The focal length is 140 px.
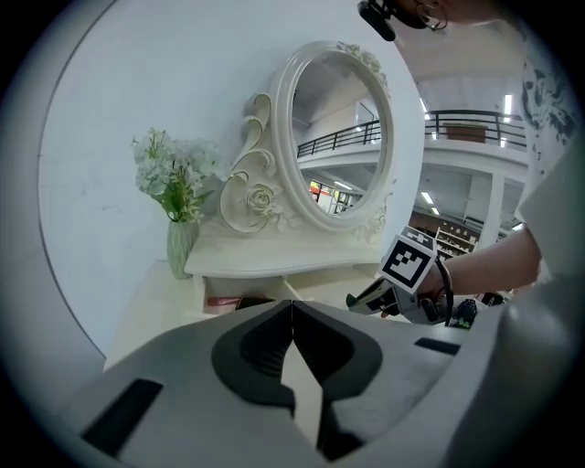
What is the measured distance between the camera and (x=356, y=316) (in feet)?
0.251

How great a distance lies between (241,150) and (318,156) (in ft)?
15.525

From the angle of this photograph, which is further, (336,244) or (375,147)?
(375,147)

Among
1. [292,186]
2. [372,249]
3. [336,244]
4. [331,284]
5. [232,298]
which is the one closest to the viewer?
[232,298]

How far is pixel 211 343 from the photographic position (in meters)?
0.050

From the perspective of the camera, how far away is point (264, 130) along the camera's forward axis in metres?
0.249

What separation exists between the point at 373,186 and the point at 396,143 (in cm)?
23.0

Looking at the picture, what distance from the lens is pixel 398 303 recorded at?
0.540 feet

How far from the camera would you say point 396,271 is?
0.539ft

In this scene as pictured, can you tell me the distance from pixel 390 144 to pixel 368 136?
13.658 ft

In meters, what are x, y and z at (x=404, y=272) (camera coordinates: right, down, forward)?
(0.156, 0.053, 0.156)

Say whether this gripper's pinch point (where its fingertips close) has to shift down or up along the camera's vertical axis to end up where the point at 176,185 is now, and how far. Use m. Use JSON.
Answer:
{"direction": "up", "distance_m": 0.120}

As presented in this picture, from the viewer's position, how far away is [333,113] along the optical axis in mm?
3692

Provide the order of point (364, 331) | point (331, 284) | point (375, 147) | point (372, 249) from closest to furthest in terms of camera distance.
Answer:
point (364, 331) < point (331, 284) < point (372, 249) < point (375, 147)

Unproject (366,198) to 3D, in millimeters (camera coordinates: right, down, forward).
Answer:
(298, -142, 505)

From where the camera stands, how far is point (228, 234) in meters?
0.292

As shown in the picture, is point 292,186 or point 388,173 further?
point 388,173

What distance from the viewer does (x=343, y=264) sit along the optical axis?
13.20 inches

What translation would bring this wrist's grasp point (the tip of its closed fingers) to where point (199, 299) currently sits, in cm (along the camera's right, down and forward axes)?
(-12.9, 3.3, 4.3)

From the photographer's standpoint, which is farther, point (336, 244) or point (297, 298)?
point (336, 244)

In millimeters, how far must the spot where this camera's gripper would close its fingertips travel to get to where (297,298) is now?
104

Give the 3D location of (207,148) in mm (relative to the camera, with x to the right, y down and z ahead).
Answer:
(-119, -121, 159)

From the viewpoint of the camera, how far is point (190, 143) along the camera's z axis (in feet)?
0.455

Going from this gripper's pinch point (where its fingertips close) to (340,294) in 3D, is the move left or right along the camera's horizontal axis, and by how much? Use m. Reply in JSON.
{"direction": "right", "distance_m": 0.124}

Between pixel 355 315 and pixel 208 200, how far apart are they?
1.011 feet

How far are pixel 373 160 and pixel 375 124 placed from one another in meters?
1.433

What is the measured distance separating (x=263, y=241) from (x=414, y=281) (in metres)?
0.303
